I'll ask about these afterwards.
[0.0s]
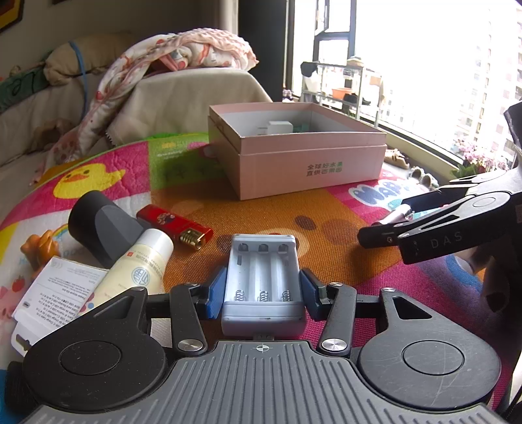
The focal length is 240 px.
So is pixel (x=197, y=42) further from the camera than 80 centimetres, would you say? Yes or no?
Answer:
no
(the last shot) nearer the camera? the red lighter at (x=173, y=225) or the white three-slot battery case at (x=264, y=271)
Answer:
Of the red lighter at (x=173, y=225) and the white three-slot battery case at (x=264, y=271), the one in front from the camera's view is the white three-slot battery case.
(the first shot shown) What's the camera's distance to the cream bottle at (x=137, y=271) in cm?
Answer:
The distance between the lens and the cream bottle at (x=137, y=271) is 13.6 centimetres.
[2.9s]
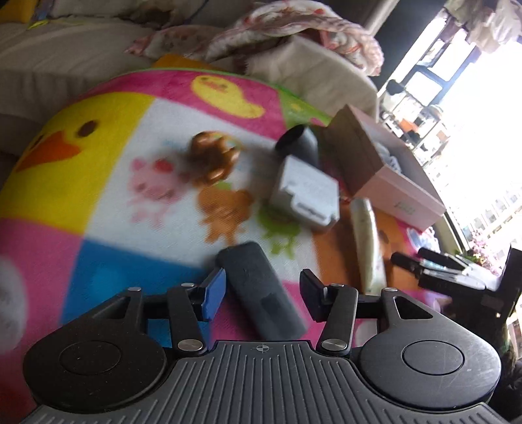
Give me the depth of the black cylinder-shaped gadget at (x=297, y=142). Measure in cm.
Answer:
In this image, the depth of the black cylinder-shaped gadget at (x=297, y=142) is roughly 26.4 centimetres.
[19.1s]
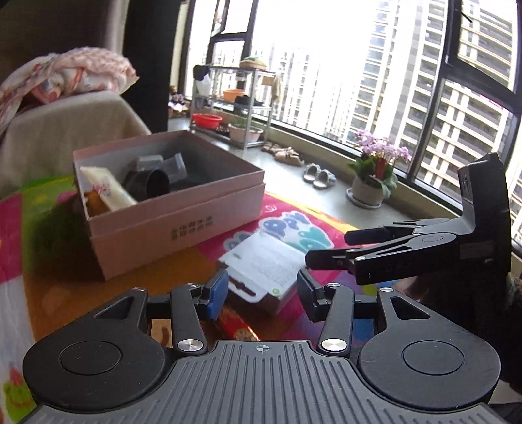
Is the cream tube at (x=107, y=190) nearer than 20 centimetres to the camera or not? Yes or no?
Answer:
no
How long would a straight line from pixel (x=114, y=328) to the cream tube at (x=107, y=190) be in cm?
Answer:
From pixel (x=114, y=328) to the cream tube at (x=107, y=190) it is 23.1 centimetres.
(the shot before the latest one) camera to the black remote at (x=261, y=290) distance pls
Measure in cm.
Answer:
The camera sees the black remote at (x=261, y=290) at a depth of 16.4 centimetres.
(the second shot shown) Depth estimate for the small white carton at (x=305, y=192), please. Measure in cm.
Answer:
The z-distance from the camera to the small white carton at (x=305, y=192) is 23.2 centimetres.
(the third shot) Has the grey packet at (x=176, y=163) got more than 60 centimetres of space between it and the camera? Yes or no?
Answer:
no
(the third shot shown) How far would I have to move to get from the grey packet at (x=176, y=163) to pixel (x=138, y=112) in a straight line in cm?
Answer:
Straight-line distance, the grey packet at (x=176, y=163) to pixel (x=138, y=112): 75.2 centimetres.
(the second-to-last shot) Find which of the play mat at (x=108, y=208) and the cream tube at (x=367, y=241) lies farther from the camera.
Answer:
Of the play mat at (x=108, y=208) and the cream tube at (x=367, y=241), the one sitting further away is the cream tube.
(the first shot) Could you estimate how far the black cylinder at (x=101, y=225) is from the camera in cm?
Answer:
The black cylinder at (x=101, y=225) appears at a camera distance of 15.9 centimetres.
